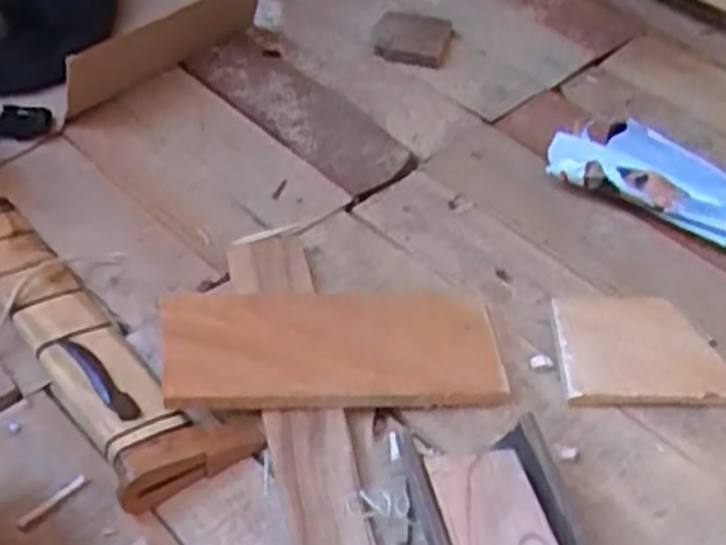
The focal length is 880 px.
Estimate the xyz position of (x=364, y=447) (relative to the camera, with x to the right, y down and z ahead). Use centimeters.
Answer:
(0.1, 12.2, 60.6)

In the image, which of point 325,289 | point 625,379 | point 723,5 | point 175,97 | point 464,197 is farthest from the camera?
point 723,5

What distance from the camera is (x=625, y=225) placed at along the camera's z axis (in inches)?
29.86

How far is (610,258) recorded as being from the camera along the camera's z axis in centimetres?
73.8

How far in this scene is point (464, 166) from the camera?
2.688 ft

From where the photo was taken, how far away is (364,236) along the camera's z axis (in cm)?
74.8

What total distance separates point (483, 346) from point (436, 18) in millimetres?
458

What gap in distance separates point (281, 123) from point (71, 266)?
24.7 centimetres

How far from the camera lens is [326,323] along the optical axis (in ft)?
2.105

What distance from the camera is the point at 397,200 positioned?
2.553ft

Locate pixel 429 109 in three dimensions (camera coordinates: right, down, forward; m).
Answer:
(0.066, -0.161, 0.875)

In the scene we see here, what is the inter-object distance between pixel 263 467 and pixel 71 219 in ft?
1.018

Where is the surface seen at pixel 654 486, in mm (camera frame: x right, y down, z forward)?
(199, 147, 587)

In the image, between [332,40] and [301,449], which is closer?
[301,449]

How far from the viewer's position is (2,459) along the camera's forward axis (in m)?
0.590

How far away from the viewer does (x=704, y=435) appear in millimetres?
616

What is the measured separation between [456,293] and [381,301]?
2.43 inches

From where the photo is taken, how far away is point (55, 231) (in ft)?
2.497

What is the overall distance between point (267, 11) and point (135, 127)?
0.241 m

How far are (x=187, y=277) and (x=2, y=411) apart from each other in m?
0.180

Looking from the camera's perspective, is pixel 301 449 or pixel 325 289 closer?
pixel 301 449

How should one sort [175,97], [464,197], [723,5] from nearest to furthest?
[464,197]
[175,97]
[723,5]

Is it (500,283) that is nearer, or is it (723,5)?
(500,283)
